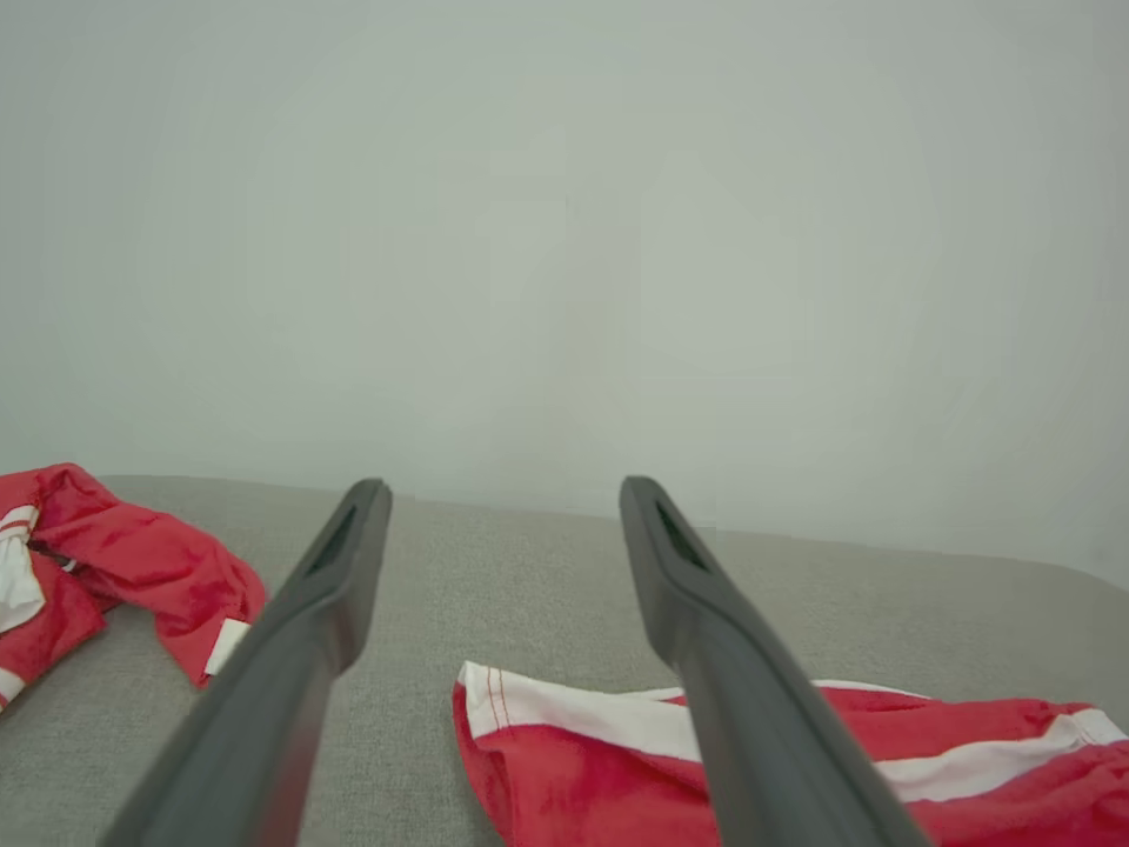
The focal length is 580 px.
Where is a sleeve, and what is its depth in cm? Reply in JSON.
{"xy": [158, 566], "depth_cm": 28.3}
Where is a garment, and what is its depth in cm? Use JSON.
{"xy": [1015, 772], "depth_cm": 23.9}
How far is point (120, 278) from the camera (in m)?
0.56
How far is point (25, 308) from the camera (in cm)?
56.7
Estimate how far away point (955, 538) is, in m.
0.77
